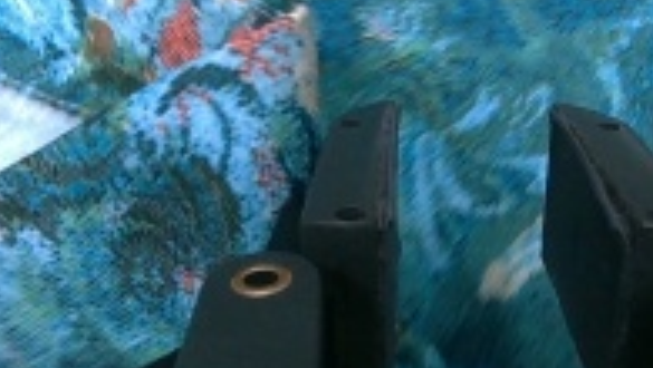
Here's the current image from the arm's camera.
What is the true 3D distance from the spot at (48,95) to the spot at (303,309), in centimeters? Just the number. 8.9
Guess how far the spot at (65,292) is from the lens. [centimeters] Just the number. 10.0
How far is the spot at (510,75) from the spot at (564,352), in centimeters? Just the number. 5.5
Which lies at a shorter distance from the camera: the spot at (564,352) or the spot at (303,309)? spot at (303,309)
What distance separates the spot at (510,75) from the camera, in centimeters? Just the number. 14.3
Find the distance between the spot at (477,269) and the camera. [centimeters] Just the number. 12.9
